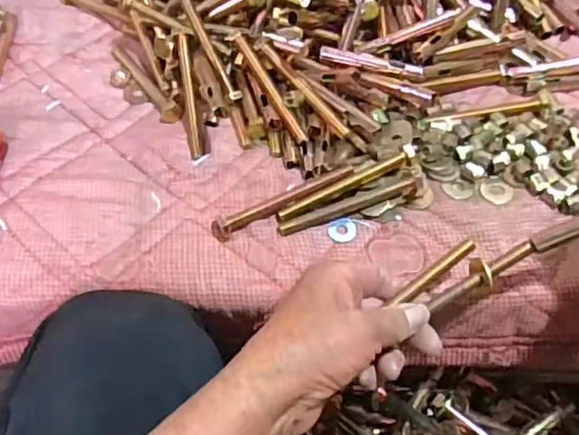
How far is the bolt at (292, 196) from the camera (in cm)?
42.7
